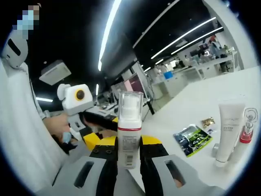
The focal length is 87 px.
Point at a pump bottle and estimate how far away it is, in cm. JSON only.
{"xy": [129, 130], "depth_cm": 9.4}
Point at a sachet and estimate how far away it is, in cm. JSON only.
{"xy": [192, 140], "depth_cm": 23.8}
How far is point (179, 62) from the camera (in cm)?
374.5
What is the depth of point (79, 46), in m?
1.821
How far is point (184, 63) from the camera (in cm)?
355.3
